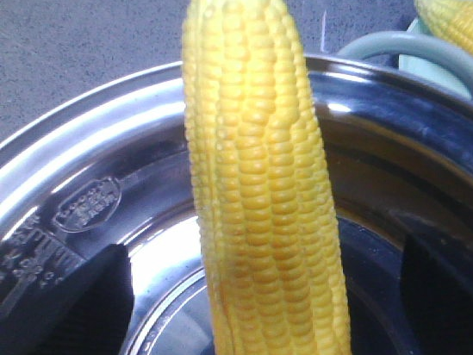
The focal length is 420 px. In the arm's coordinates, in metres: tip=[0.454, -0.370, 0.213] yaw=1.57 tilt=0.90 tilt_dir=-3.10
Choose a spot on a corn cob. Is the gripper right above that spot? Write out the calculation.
Corn cob: pixel (264, 208)
Spot straight below the gripper: (266, 266)
Gap right in the picture ~ 0.000 m
Gap up in the picture ~ 0.012 m
Picture right, in the arm's axes = (cos(yaw), sin(yaw)) = (cos(1.57), sin(1.57)) = (0.001, 1.000)
Picture up, in the arm's axes = (-sin(yaw), cos(yaw)) = (-1.000, 0.001)
Move = gap right * picture right + gap up * picture up = 0.000 * (0.001, 1.000) + 0.012 * (-1.000, 0.001) = (-0.012, 0.000) m
Target = tip + move = (0.454, -0.370) + (-0.012, 0.000) = (0.442, -0.370) m
Distance to move = sqrt((-0.012)**2 + 0.000**2) = 0.012 m
Lined up (within 0.02 m)? 0.012 < 0.02, so yes
